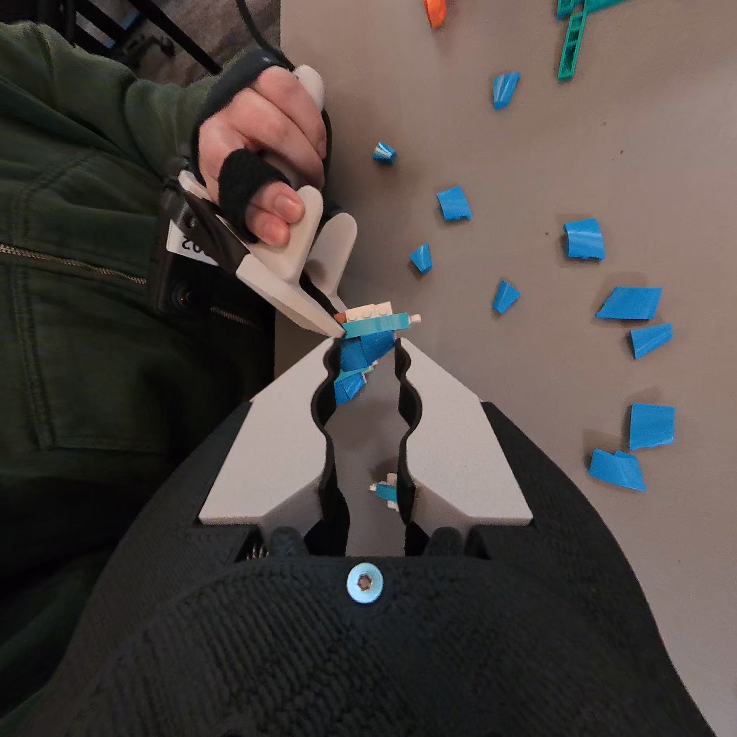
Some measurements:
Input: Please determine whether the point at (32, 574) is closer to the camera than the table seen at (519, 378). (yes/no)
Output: No.
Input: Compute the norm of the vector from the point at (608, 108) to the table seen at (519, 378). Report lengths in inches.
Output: About 6.2 in.
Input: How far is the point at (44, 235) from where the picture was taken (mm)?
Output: About 231 mm.
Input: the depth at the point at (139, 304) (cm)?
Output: About 27.4 cm.
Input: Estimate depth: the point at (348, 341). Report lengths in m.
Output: About 0.159 m.
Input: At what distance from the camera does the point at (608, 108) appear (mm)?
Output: About 173 mm.
